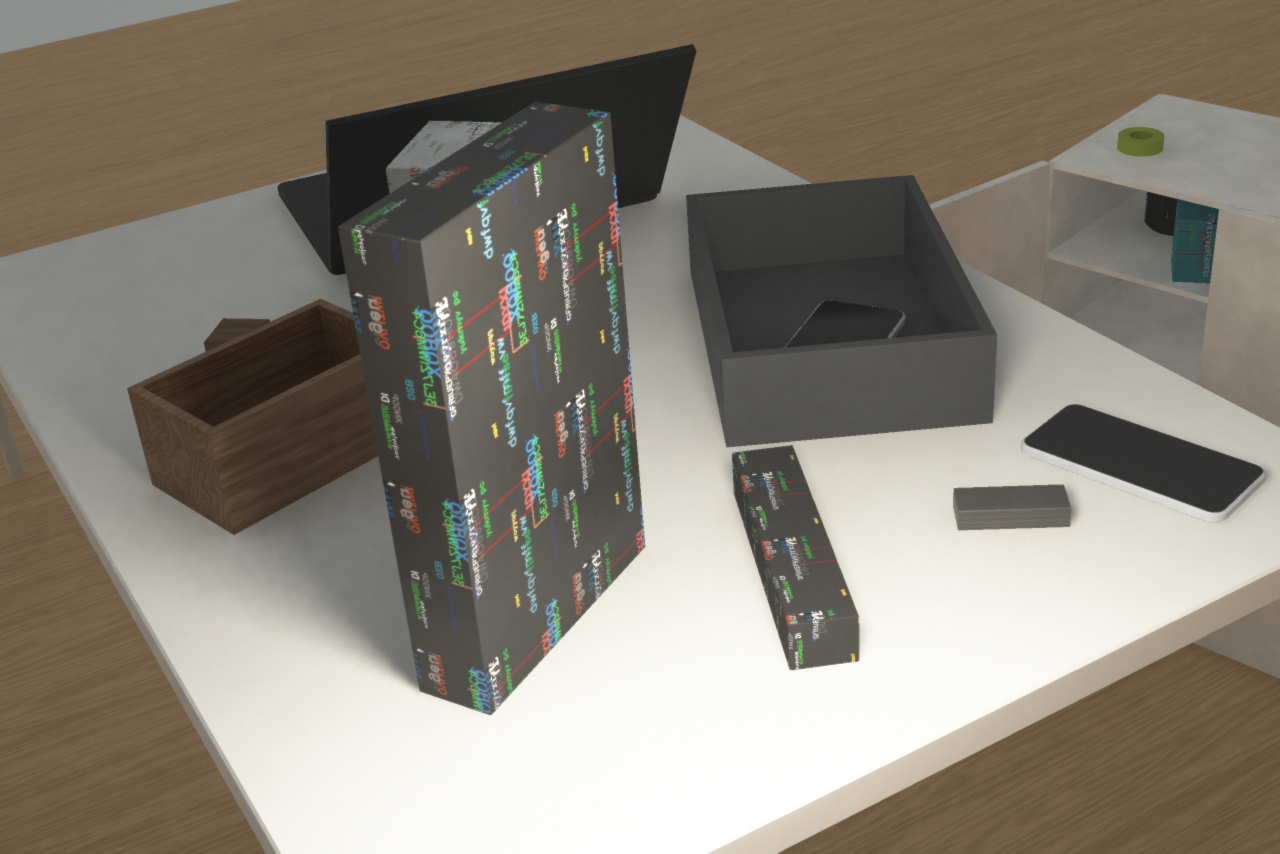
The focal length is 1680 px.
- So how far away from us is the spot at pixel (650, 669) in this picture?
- 1.033 meters.
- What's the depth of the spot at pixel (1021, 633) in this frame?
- 1.039 meters.
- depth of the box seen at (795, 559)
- 1.060 meters.
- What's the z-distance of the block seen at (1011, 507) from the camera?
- 1.127 meters.
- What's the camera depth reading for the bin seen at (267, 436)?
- 1.185 meters.
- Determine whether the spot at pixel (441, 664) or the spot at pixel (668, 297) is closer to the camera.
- The spot at pixel (441, 664).
